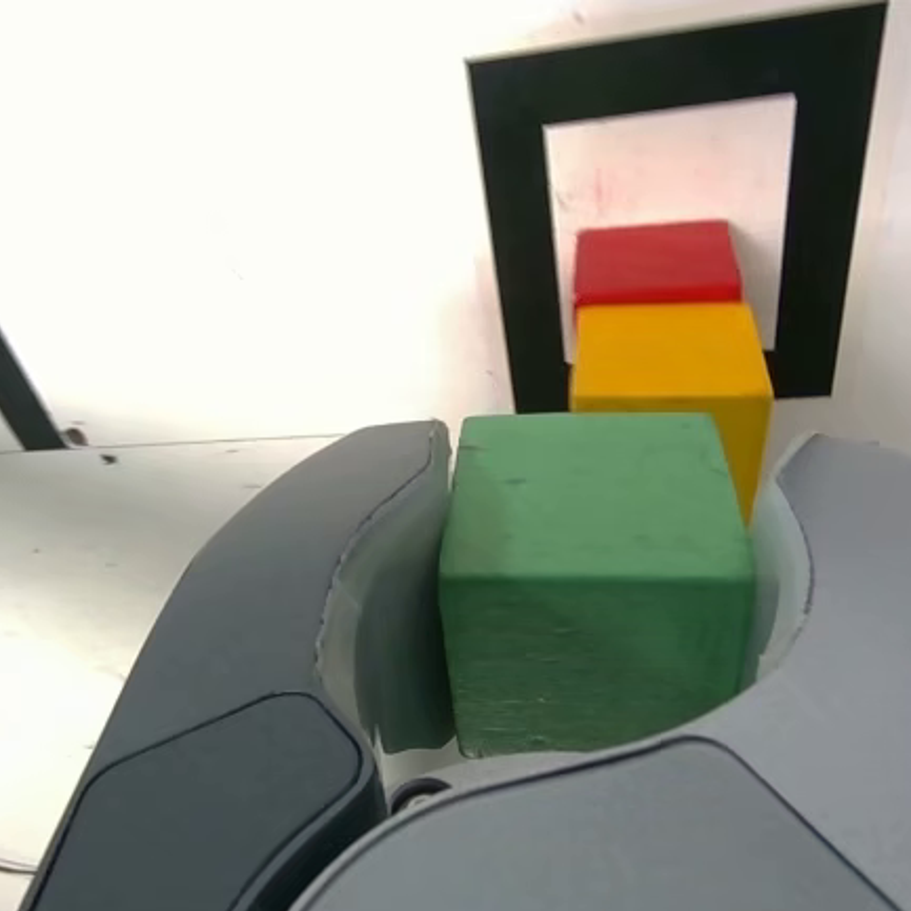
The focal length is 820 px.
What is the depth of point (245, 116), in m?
0.219
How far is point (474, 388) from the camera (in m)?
0.264
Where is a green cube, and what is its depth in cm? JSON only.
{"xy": [598, 581], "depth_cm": 9.9}
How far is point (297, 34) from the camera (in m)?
0.204
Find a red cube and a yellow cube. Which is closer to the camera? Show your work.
Red cube: at (655, 266), depth ≈ 20.3 cm
Yellow cube: at (672, 358), depth ≈ 17.4 cm
Comparison: 17.4 < 20.3
Answer: yellow cube
